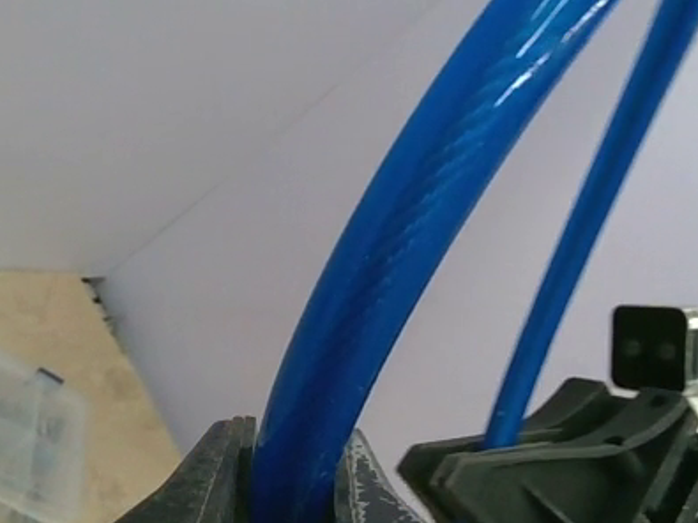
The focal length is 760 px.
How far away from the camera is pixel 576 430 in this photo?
319 millimetres

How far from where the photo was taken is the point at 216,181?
89.2 cm

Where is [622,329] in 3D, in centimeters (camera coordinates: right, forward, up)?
(13.2, 36.7, -3.3)

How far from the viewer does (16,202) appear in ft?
2.278

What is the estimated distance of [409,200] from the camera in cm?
9.1

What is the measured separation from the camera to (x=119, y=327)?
0.937 m

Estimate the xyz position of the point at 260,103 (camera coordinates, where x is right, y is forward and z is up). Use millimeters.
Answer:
(-92, 797, 162)

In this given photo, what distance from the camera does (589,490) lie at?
0.947 feet

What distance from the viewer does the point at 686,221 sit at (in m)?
0.719

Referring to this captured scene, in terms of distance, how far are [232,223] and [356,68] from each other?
0.736 feet

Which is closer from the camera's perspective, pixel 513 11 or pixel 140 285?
pixel 513 11

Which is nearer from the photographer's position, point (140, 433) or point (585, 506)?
point (585, 506)

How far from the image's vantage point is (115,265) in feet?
3.066

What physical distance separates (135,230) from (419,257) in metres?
0.828

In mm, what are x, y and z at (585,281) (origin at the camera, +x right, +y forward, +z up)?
(230, 744, -21)

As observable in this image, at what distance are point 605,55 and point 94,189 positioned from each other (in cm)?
51.6

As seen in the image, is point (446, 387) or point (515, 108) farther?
point (446, 387)

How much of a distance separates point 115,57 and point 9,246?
25.9 centimetres

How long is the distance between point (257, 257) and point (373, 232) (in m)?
0.789

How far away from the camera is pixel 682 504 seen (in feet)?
0.977

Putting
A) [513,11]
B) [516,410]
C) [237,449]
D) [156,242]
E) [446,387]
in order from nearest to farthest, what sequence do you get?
[513,11]
[237,449]
[516,410]
[446,387]
[156,242]

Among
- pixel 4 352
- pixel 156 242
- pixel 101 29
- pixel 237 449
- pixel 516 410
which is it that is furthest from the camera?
pixel 156 242

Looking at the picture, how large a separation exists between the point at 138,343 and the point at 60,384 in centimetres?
25.0
